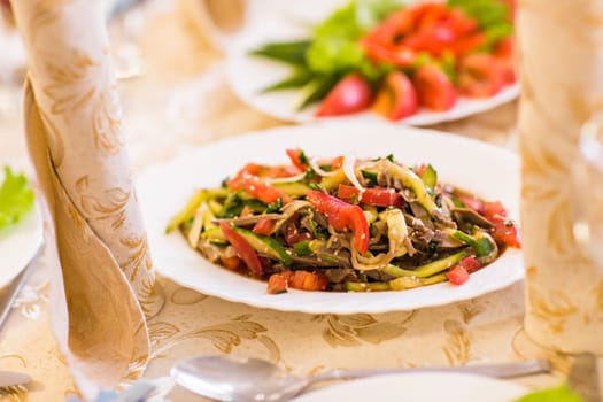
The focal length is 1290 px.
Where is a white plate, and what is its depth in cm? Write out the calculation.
Location: (327, 140)
Endpoints: (145, 216), (517, 199)
Span in pixels = √((517 - 145)² + (216 - 199)²) = 372 px
Physical span ≈ 26.5 cm
Depth = focal length × physical span / span in pixels = 1290 × 26.5 / 372 = 91.9 cm
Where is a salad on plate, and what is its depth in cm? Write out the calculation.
Location: (346, 225)
Endpoints: (174, 218), (518, 232)
Span in pixels = √((518 - 174)² + (232 - 218)²) = 344 px
Physical span ≈ 21.7 cm
Depth = focal length × physical span / span in pixels = 1290 × 21.7 / 344 = 81.4 cm
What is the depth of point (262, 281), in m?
0.806
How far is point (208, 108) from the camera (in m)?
1.183
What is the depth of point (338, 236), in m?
0.795
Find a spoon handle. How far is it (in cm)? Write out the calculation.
Location: (465, 369)
Endpoints: (309, 378), (548, 366)
Span in pixels = √((548 - 309)² + (378 - 366)²) = 239 px
Physical span ≈ 13.0 cm
Depth = focal length × physical span / span in pixels = 1290 × 13.0 / 239 = 70.2 cm
